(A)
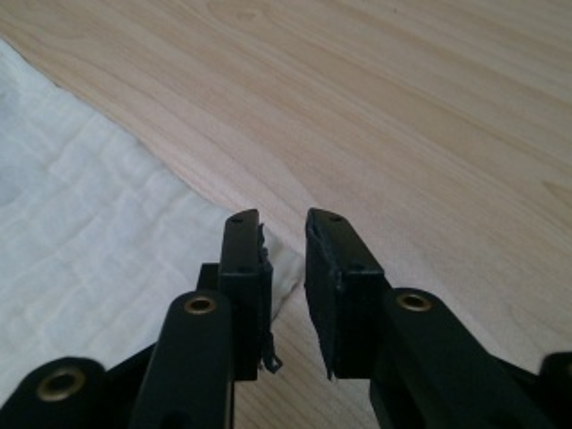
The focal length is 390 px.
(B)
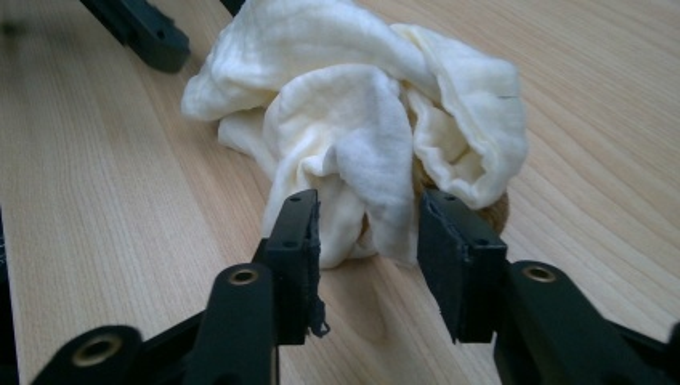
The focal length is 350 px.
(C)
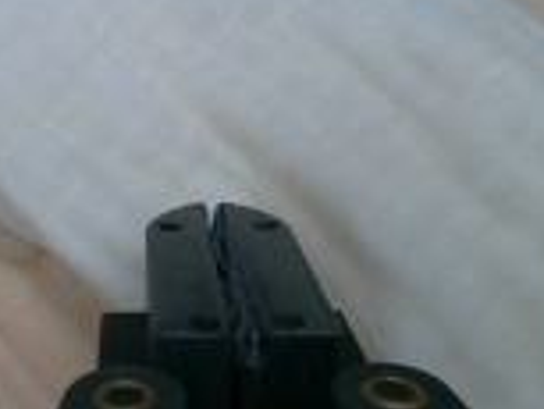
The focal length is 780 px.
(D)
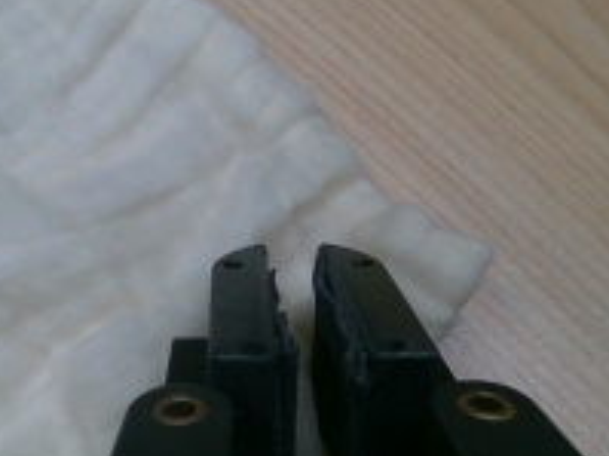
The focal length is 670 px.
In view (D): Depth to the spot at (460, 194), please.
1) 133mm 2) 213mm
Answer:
1
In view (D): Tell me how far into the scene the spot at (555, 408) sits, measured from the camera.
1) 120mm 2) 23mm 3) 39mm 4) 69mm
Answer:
1
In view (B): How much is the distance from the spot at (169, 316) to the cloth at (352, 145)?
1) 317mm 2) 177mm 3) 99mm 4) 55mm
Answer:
3
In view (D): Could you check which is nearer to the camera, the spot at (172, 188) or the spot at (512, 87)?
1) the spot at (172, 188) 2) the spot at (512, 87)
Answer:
1
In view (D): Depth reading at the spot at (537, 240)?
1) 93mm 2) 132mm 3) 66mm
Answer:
2
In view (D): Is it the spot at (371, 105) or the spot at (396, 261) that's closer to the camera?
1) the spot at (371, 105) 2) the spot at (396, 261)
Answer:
2
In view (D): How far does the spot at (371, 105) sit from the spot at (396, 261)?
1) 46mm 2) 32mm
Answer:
1
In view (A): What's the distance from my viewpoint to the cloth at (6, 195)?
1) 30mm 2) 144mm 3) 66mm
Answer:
2
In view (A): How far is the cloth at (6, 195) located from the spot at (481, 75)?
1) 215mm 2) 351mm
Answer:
1
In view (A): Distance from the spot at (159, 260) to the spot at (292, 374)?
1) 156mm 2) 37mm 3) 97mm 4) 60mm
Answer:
4
